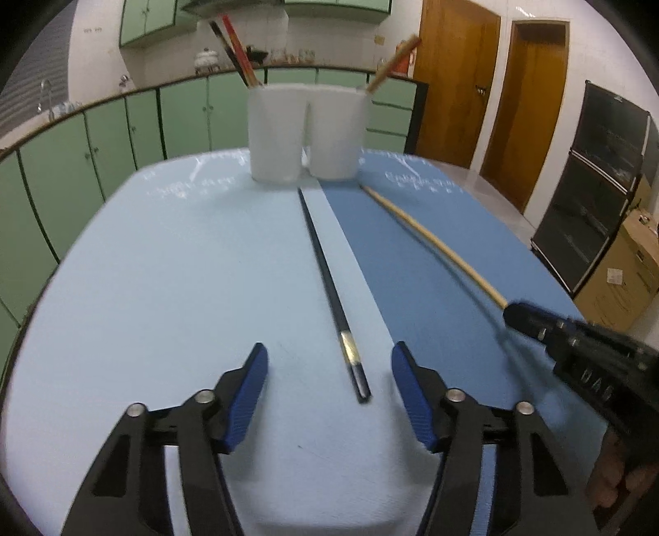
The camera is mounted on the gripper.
In this image, the depth of point 420,350 is roughly 14.4 cm.
A straight line from point 420,350 to point 350,285 would be 6.6 cm long.
A string stretched from point 461,153 to point 322,344 would measure 292.5 cm.
Of point 322,344 and point 345,473, the one nearer the lens is point 345,473.
Of point 461,153 and point 316,150, the one farther from the camera is point 461,153.
Comparing point 350,285 with point 411,69, the nearer to the camera is point 350,285.
The vector from point 316,150 to point 411,69 has a length of 238.8 cm.
